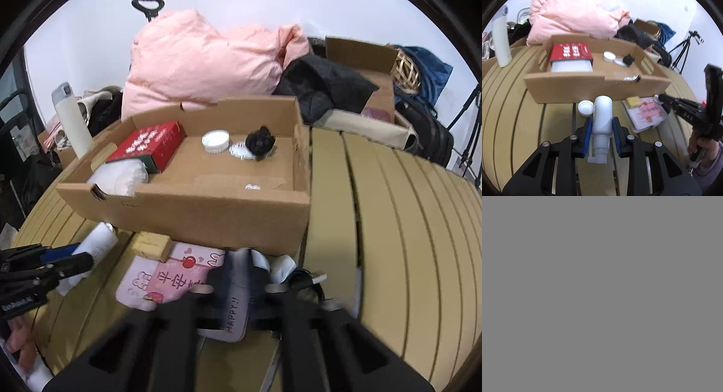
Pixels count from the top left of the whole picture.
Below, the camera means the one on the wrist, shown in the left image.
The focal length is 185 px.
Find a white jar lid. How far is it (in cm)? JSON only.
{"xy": [215, 141], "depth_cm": 26.0}
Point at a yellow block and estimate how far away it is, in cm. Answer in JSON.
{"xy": [152, 246], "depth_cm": 14.2}
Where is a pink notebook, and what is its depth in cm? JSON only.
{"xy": [169, 277], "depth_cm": 13.0}
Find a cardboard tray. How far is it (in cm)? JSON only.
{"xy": [211, 214], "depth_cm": 12.3}
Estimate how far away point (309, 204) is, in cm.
9.9
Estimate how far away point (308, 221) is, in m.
0.18
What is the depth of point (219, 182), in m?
0.22
